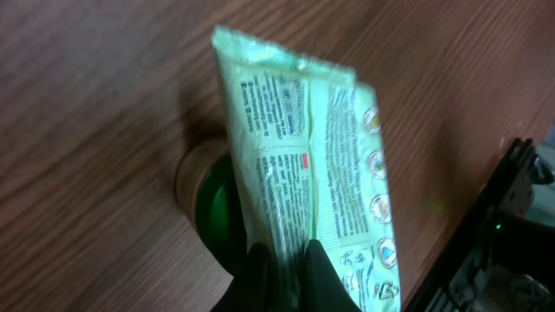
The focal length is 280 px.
The real-world distance between point (443, 118) and point (306, 32) is approximately 20.2 cm.
The camera sees point (206, 13) at a depth of 18.4 cm.
The real-world distance between point (338, 38) and point (206, 13) is approximately 11.1 cm.
The camera sees point (258, 190) at a depth of 9.1 cm.
The straight-line distance between point (405, 197) and point (174, 197) is 23.9 cm.
The depth at point (443, 118) is 32.1 cm.
As far as I can tell, point (405, 197) is 30.6 cm from the camera.
In this photo, of point (174, 197) and point (338, 38), the one closer to the camera is point (174, 197).
